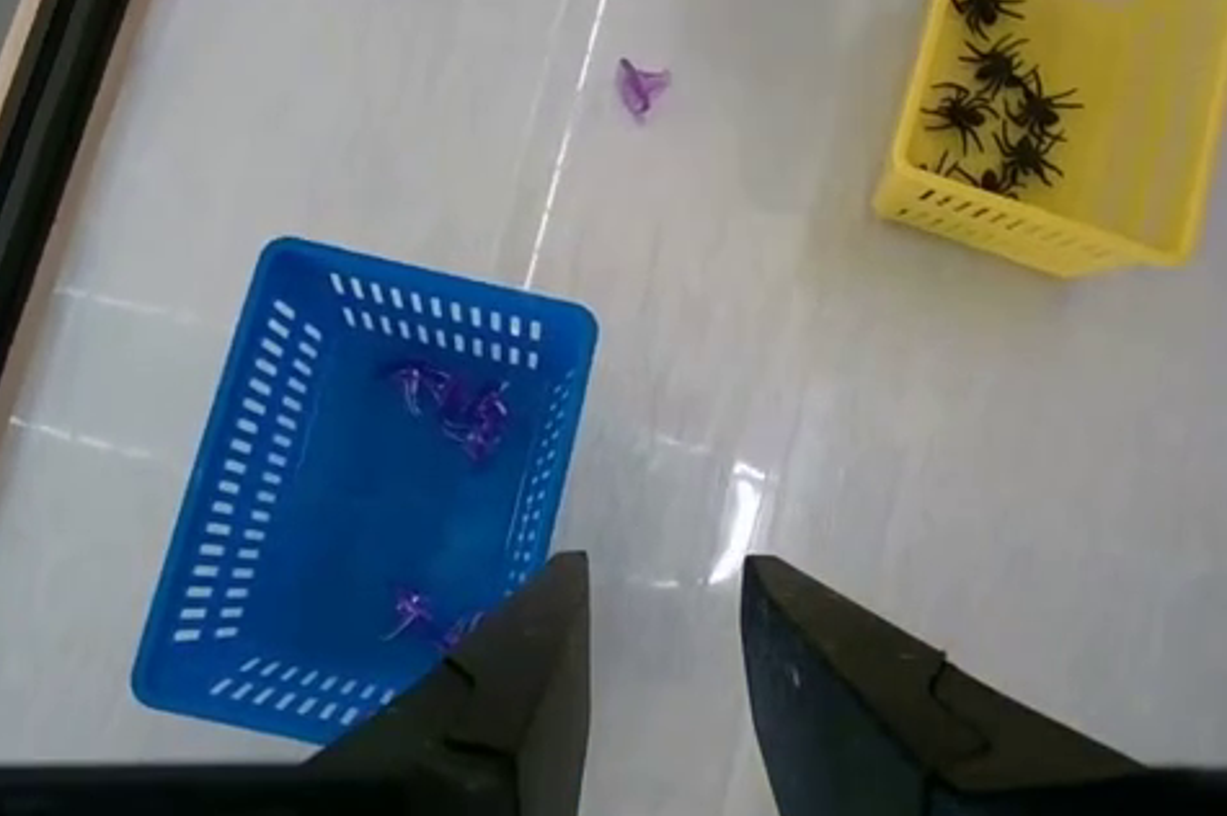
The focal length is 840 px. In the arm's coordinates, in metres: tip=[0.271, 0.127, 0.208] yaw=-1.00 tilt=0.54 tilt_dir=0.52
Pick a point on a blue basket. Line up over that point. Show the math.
Blue basket: at (342, 510)
Going straight down, the gripper lands at: (604, 603)
Offset right in the picture ≈ -0.098 m
Offset up in the picture ≈ 0.034 m
Picture right, in the arm's axes = (cos(yaw), sin(yaw)) = (cos(-1.00), sin(-1.00)) = (0.540, -0.841)
Picture up, in the arm's axes = (-sin(yaw), cos(yaw)) = (0.841, 0.540)
Move = offset right × picture right + offset up × picture up = -0.098 × (0.540, -0.841) + 0.034 × (0.841, 0.540) = (-0.024, 0.101) m
Target = tip + move = (0.271, 0.127) + (-0.024, 0.101) = (0.247, 0.228) m
Length of the move = √((-0.024)² + 0.101²) = 0.104 m
Lined up to begin with (within 0.02 m)? 0.104 ≥ 0.02, so no
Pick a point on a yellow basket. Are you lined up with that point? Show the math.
Yellow basket: at (1135, 32)
Going straight down, the gripper lands at: (604, 603)
Offset right in the picture ≈ 0.228 m
Offset up in the picture ≈ 0.239 m
Picture right, in the arm's axes = (cos(yaw), sin(yaw)) = (cos(-1.00), sin(-1.00)) = (0.540, -0.841)
Picture up, in the arm's axes = (-sin(yaw), cos(yaw)) = (0.841, 0.540)
Move = offset right × picture right + offset up × picture up = 0.228 × (0.540, -0.841) + 0.239 × (0.841, 0.540) = (0.324, -0.063) m
Target = tip + move = (0.271, 0.127) + (0.324, -0.063) = (0.595, 0.064) m
Length of the move = √(0.324² + (-0.063)²) = 0.330 m
Lined up (within 0.02 m)? 0.330 ≥ 0.02, so no
